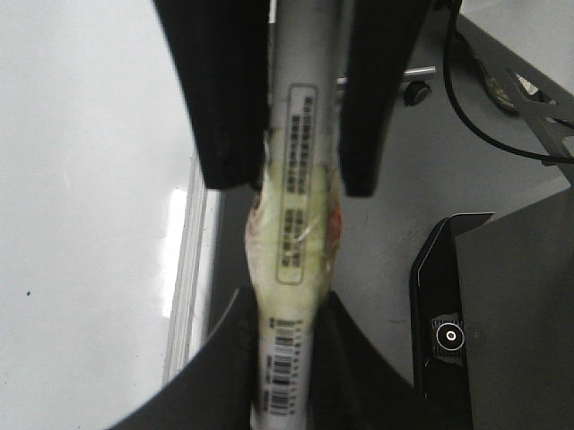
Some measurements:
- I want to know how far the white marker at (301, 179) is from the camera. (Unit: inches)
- ~3.3in
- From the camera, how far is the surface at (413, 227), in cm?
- ~112.2cm
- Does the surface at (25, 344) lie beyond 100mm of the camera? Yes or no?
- yes
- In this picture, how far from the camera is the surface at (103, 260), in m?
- ~0.222m
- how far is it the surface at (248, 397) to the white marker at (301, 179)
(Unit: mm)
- ~40mm
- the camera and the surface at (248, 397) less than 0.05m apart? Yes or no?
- no
